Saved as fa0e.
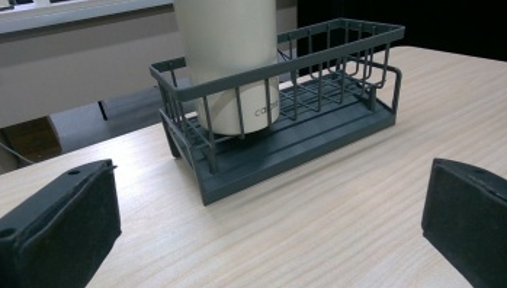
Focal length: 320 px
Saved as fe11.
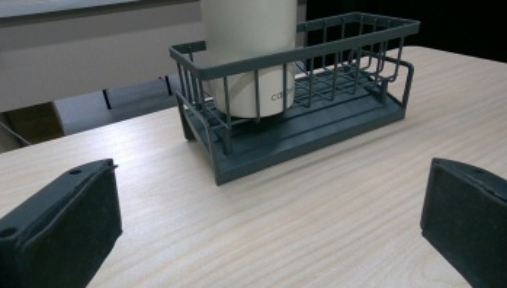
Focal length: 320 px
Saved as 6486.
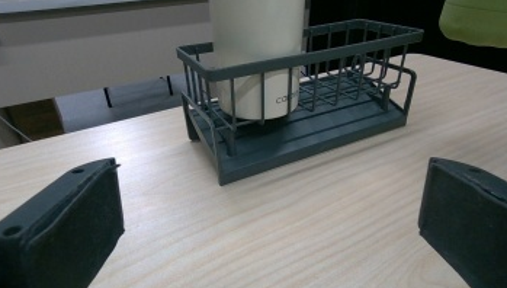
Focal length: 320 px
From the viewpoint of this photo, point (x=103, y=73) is 1.43 metres away.
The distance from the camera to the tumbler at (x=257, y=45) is 0.25 metres.
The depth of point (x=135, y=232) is 0.23 metres.
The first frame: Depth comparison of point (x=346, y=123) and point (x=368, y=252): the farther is point (x=346, y=123).
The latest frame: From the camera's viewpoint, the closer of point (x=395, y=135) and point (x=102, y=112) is point (x=395, y=135).
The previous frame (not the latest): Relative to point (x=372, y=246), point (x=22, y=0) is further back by 0.95 metres.
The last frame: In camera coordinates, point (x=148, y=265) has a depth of 0.21 metres.
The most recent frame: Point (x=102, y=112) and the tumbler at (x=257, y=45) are 2.00 metres apart.
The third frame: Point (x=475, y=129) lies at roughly 0.36 metres from the camera.
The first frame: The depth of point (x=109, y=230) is 0.09 metres.
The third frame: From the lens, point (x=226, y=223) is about 0.24 metres away.
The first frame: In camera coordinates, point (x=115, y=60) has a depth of 1.41 metres.
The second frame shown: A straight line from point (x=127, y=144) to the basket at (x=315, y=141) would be 0.21 metres long.
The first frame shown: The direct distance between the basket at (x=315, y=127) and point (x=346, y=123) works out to 0.03 metres.
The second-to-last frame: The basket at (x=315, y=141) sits 0.31 metres from the camera.
